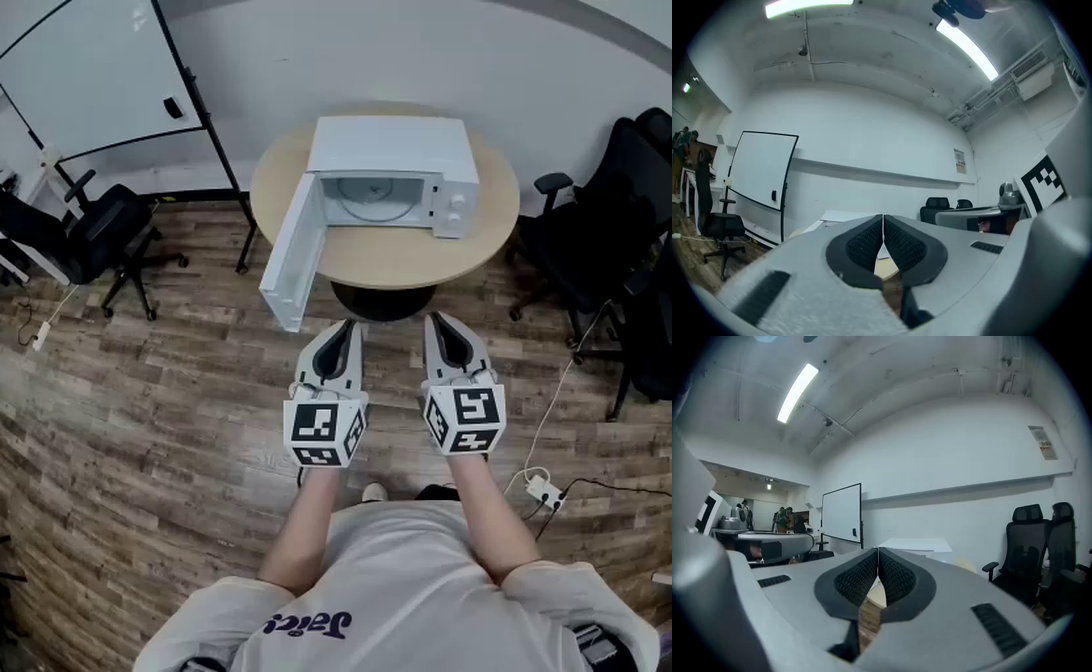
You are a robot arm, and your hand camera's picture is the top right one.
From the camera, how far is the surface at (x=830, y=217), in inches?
20.1 in
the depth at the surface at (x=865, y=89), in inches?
61.5 in
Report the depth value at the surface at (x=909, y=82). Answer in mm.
1412 mm
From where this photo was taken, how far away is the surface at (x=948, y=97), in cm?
158.0 cm
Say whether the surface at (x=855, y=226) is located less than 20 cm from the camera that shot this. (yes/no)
yes
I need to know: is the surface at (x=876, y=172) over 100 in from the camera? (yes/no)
no
